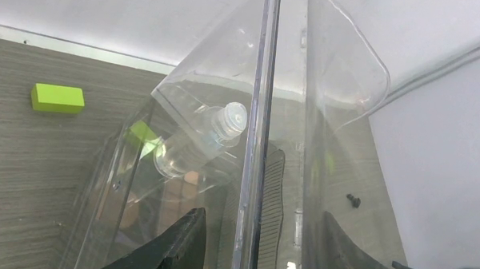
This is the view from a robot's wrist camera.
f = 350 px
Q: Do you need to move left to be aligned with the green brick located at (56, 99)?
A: Yes
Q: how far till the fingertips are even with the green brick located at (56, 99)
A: Around 24.0 cm forward.
